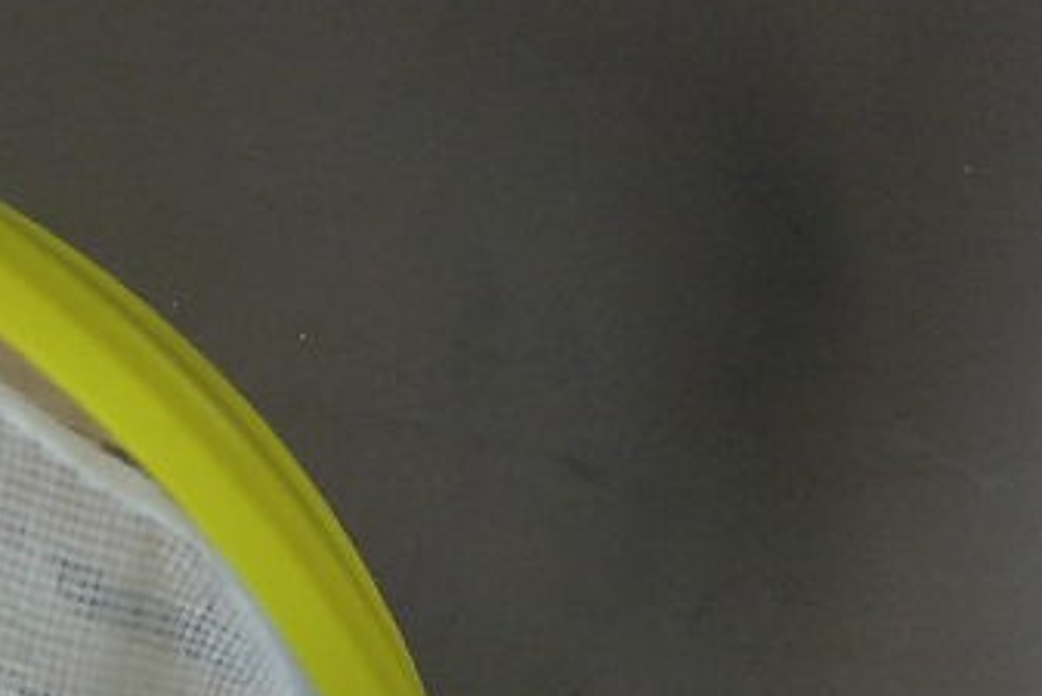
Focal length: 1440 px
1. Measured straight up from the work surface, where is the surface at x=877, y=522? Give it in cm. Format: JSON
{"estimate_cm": 0.0}
